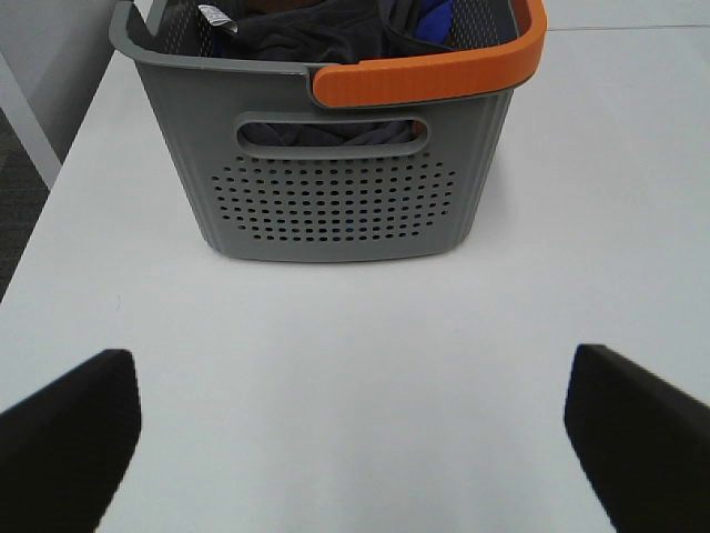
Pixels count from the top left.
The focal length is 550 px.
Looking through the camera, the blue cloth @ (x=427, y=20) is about 55.9 cm away.
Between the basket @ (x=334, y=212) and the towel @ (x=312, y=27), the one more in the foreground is the basket.
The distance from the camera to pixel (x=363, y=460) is 35.3 cm.
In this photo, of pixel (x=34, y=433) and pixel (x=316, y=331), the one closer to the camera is pixel (x=34, y=433).
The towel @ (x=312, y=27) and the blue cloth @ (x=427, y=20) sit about 11.8 cm from each other.
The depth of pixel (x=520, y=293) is 43.6 cm.
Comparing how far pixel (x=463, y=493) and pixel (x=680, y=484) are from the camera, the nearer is pixel (x=680, y=484).
